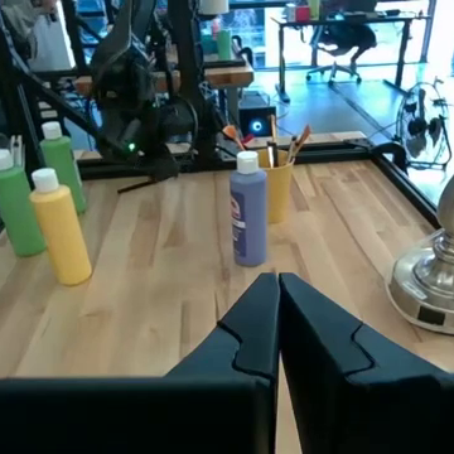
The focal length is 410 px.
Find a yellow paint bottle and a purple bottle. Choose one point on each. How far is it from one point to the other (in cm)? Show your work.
Yellow paint bottle: pixel (51, 197), depth ~ 50.2 cm
Purple bottle: pixel (250, 178), depth ~ 52.7 cm
Offset in the image plane ~ 24.6 cm
Depth offset = 52.7 - 50.2 = 2.5 cm
Straight-line distance = sqrt(offset in the image plane**2 + depth offset**2) = sqrt(24.6**2 + 2.5**2) = 24.7 cm
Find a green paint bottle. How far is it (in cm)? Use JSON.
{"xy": [5, 175], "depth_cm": 56.4}
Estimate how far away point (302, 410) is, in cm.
8.3
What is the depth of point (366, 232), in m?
0.658
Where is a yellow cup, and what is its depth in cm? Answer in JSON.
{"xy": [280, 174], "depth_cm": 64.1}
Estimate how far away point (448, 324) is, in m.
0.458
